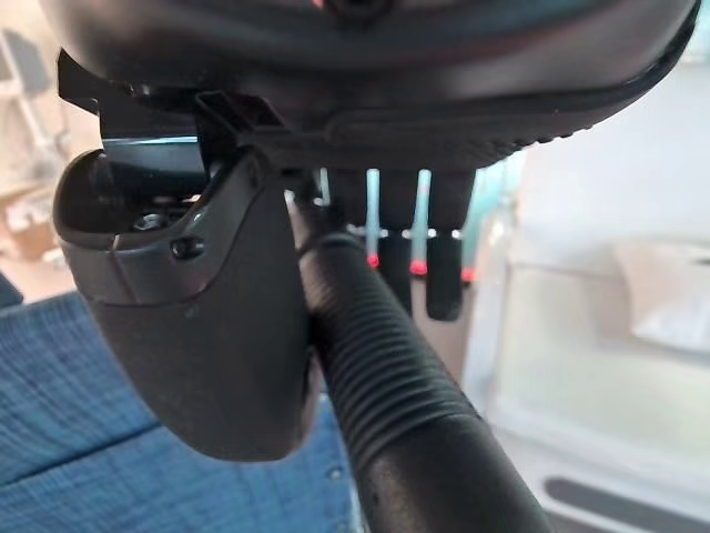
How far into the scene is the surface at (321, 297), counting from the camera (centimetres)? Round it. about 8 cm
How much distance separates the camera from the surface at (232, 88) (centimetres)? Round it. about 5 cm
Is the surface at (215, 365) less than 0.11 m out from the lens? yes
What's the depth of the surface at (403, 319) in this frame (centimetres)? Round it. about 8 cm
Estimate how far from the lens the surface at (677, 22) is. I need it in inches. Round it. about 2 in
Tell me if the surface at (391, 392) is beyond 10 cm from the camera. no
